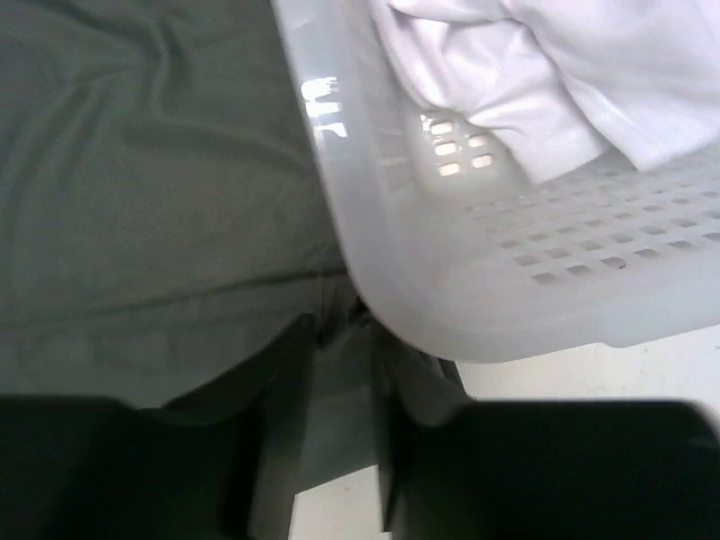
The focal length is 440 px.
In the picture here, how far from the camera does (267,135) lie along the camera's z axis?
201 mm

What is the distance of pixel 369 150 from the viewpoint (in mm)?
103

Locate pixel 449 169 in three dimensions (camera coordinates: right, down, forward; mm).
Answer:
(42, -50, 206)

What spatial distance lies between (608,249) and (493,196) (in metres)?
0.073

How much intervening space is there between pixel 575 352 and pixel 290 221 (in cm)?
16.1

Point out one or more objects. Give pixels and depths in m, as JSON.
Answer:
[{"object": "grey hem", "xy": [147, 169], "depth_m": 0.202}]

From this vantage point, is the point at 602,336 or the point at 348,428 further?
the point at 348,428

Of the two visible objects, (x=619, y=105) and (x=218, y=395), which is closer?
(x=218, y=395)

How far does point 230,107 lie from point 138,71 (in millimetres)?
42

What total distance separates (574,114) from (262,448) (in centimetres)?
17.6

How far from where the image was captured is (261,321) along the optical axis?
22.0 centimetres

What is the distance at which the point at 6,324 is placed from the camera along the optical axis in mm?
216

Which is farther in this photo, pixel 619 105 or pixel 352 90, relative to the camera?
pixel 619 105

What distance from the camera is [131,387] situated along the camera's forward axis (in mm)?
225

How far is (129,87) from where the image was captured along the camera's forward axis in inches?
7.66

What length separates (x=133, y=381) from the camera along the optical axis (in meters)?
0.224

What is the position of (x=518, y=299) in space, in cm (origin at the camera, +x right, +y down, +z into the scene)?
(4.3, 0.6, 11.9)

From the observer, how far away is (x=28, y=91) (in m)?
0.194
